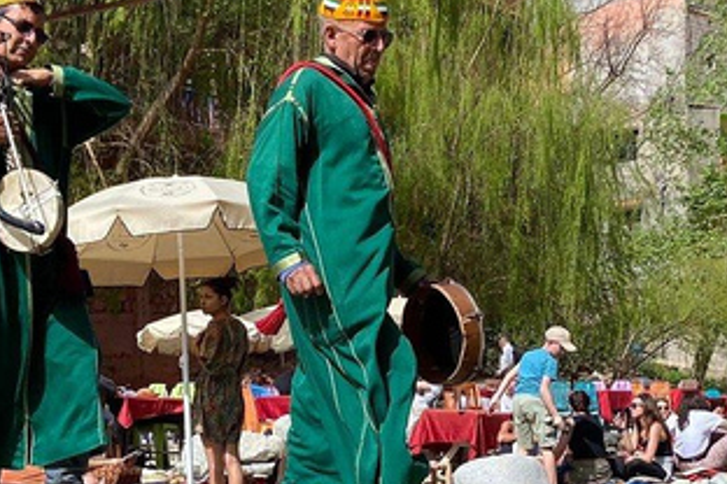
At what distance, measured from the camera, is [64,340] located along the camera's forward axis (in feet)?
18.6

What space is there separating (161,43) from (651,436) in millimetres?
6830

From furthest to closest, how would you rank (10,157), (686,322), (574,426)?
(686,322) > (574,426) > (10,157)

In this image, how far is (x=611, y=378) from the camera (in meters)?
21.2

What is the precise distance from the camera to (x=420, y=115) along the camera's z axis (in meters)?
16.9

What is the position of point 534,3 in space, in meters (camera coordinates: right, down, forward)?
(2.09, -2.90, 18.06)

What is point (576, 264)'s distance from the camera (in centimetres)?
1812

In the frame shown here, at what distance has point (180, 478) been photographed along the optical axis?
37.5 ft

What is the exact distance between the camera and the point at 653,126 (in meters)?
25.0

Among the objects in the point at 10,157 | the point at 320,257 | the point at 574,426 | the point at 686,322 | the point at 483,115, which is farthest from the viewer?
the point at 686,322

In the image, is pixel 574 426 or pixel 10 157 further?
pixel 574 426

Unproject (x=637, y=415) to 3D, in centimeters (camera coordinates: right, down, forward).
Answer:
(300, 190, 1602)

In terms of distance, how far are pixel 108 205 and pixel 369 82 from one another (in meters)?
4.76

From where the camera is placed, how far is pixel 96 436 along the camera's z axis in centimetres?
568

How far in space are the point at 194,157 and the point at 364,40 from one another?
12355 millimetres

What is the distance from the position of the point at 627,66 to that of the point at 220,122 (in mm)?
12697

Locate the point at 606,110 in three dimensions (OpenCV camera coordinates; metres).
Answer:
(3.07, -1.66, 18.62)

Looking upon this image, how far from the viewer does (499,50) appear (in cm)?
1792

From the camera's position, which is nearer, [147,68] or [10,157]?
[10,157]

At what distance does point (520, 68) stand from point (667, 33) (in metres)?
12.5

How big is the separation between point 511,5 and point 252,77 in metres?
3.52

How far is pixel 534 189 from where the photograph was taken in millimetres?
17722

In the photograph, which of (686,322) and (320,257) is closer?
(320,257)
